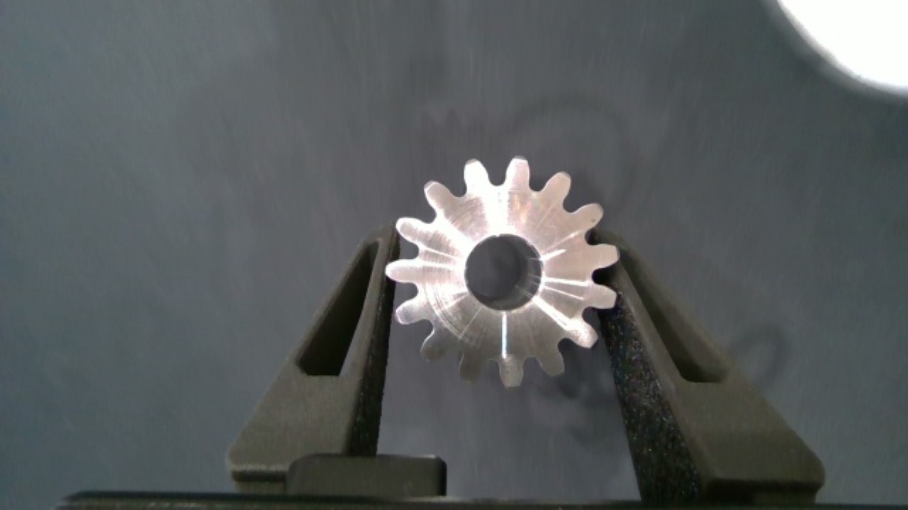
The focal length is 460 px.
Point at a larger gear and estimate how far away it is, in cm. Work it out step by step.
Pixel: (508, 327)
Opposite edges: (489, 358), (520, 158)
Size in pixels = √((520 - 489)² + (358 - 158)²) = 202 px
Physical size ≈ 4.3 cm
Distance from the camera = focal length · physical size / size in pixels = 460 · 4.3 / 202 = 9.8 cm
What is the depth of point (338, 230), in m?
0.188
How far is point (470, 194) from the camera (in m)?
0.097
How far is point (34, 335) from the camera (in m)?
0.204
